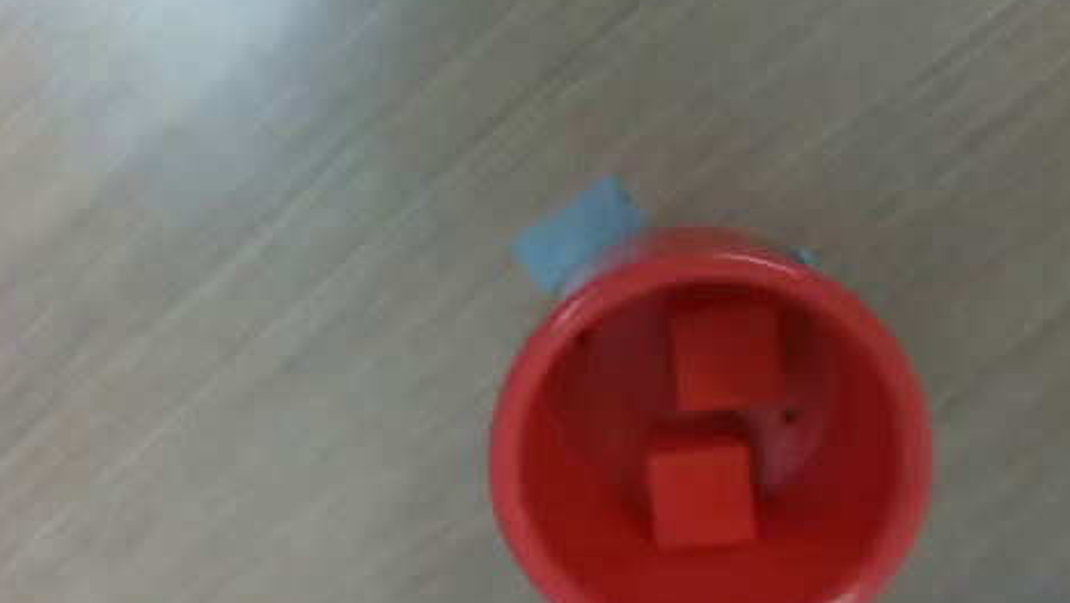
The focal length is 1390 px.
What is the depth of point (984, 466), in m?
0.379
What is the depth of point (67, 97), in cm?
36.5
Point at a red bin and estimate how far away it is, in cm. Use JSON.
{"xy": [713, 597], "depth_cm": 33.6}
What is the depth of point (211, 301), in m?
0.376
